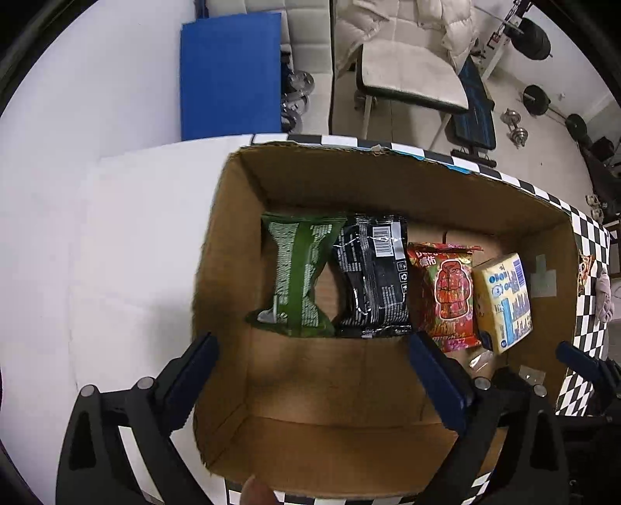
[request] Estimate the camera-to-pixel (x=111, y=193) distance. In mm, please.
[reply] 282
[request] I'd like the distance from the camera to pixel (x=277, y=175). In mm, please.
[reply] 182
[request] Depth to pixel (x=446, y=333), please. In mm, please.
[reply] 198
